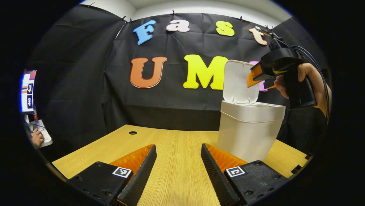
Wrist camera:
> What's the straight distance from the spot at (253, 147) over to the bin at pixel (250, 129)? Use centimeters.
I'd say 7.1 cm.
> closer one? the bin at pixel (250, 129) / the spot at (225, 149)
The bin at pixel (250, 129).
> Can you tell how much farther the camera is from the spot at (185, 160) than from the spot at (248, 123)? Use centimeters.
About 13.2 cm further away.
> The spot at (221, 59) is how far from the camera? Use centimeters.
Looks like 69.0 cm.
